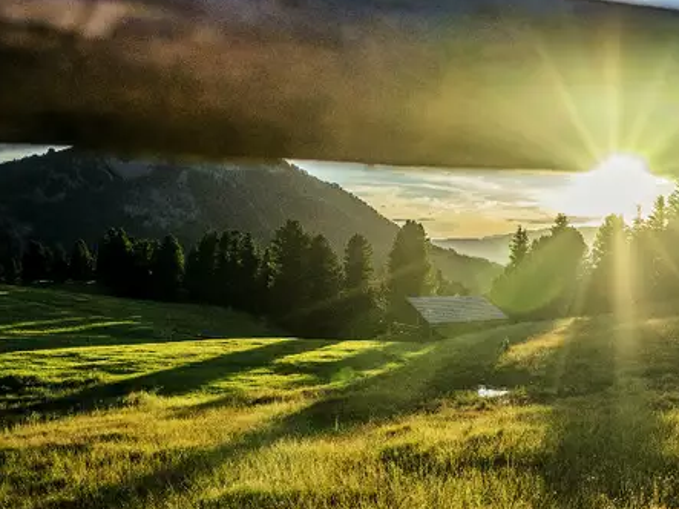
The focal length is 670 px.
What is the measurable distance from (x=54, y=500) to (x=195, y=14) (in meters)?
12.8

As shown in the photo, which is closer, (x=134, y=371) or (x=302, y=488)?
(x=302, y=488)

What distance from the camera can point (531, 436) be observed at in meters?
13.7

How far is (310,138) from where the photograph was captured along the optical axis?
1.17m

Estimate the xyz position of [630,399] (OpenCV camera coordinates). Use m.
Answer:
(9.11, 4.51, 19.69)

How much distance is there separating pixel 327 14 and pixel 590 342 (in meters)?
34.7

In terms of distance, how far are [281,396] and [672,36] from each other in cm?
2798

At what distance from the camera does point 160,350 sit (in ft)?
140

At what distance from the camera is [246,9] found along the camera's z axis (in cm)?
111

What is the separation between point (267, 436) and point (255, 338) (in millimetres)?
37977

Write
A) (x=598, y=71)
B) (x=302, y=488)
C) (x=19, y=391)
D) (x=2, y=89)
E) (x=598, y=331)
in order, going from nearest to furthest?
(x=2, y=89) → (x=598, y=71) → (x=302, y=488) → (x=19, y=391) → (x=598, y=331)

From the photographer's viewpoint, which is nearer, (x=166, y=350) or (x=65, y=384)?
(x=65, y=384)

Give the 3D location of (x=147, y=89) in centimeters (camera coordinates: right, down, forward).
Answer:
(-27, -24, 106)

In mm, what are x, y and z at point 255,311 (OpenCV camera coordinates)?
(-8724, 6255, 72518)

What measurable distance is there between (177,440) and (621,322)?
104 feet

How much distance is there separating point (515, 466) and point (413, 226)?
65884 mm

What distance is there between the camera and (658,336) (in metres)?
31.3

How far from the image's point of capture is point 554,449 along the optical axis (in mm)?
12213

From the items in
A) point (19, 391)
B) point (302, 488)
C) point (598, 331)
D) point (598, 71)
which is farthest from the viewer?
point (598, 331)

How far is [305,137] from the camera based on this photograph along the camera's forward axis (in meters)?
1.16

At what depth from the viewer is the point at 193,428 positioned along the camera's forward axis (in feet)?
64.1

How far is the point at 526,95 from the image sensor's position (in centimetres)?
124

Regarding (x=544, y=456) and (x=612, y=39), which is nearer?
(x=612, y=39)
